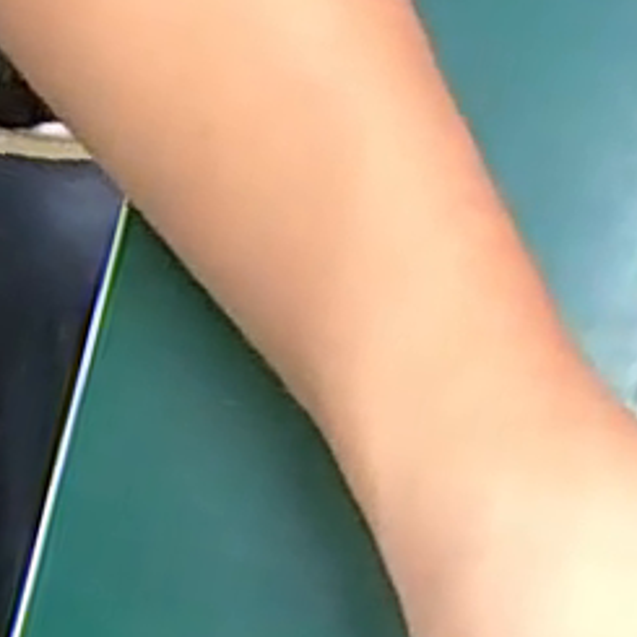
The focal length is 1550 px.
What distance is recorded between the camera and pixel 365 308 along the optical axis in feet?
0.853

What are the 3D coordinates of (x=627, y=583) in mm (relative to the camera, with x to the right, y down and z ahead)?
(46, 39, 227)

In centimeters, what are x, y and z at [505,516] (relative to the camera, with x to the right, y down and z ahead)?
(2.9, 3.0, 23.7)

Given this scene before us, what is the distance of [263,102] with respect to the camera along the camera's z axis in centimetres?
27.1

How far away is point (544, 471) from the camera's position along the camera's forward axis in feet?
0.786

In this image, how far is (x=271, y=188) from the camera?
271mm

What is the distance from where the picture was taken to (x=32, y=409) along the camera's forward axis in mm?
468

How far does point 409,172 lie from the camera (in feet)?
0.879

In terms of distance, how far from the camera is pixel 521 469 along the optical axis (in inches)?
9.47

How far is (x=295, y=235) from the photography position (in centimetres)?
26.9

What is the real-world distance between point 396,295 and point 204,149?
46 millimetres

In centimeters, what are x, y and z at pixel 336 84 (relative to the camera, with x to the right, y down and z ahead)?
(0.3, -4.1, 27.1)

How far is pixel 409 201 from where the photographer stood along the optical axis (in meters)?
0.266
